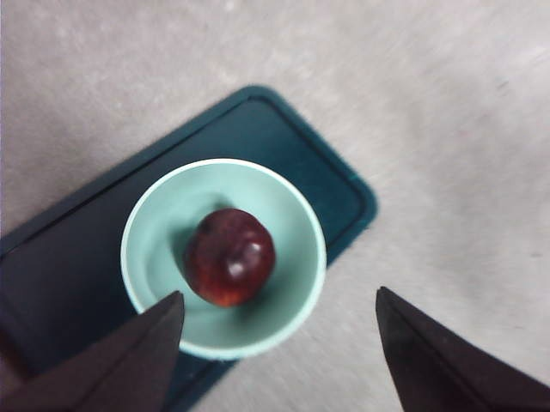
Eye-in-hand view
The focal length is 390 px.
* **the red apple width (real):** 5.5 cm
